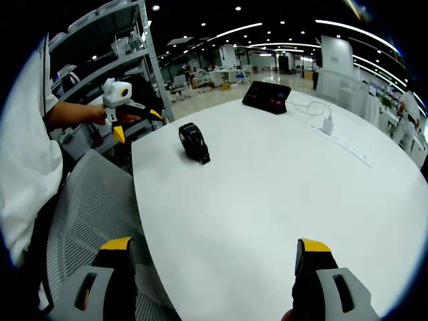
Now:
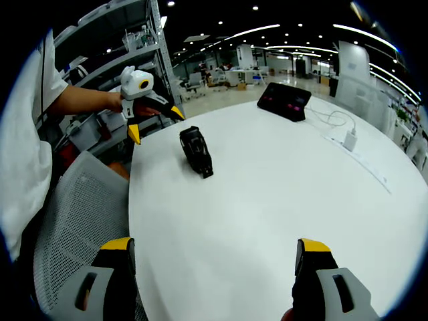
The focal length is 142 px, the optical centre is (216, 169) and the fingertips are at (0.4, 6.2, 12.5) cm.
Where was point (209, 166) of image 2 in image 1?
[206, 154]
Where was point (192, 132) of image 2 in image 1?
[189, 126]
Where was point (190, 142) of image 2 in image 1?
[189, 134]
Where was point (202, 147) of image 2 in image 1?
[200, 138]
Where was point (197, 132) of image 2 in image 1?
[194, 126]
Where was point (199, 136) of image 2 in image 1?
[196, 129]
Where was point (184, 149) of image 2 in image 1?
[183, 142]
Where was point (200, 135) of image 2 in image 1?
[197, 128]
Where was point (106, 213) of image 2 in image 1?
[115, 205]
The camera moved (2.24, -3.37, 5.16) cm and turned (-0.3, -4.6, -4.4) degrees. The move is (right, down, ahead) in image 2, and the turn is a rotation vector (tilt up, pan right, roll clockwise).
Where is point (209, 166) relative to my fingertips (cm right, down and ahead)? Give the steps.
Same point in image 1: (206, 154)
Lens distortion: too large to triangulate
Depth ≈ 30.9 cm
Right of the camera = (x − centre x) × depth ÷ focal length = (209 − 216) × 30.9 ÷ 142 = -1.5 cm
Down from the camera = (y − centre y) × depth ÷ focal length = (166 − 169) × 30.9 ÷ 142 = -0.7 cm
Offset = (right, down, depth) − fingertips = (-1.5, -0.7, 30.9) − (0.4, 6.2, 12.5) = (-1.9, -6.9, 18.4) cm
Between the fingers? no
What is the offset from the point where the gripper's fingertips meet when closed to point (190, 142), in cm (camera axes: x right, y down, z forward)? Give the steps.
Same point in image 1: (189, 134)
Lens distortion: small
Corrected for the turn = (189, 134) rotated by (0.3, 4.6, 4.4) degrees = (203, 132)
Shift in x = 203 − 190 = 13 px
Pixels from centre = 203 − 216 = -13 px
Depth = (focal length × move right − pixels from centre × move ahead) ÷ shift = (142 × 2.24 − (-13) × 5.16) ÷ 13 = (318.08 − (-67.08)) ÷ 13 = 385.16 ÷ 13 = 29.6 cm
Right of the camera ≈ -5.5 cm
Down from the camera ≈ -5.9 cm
Offset = (right, down, depth) − fingertips = (-5.5, -5.9, 29.6) − (0.4, 6.2, 12.5) = (-5.9, -12.1, 17.1) cm
Between the fingers? no
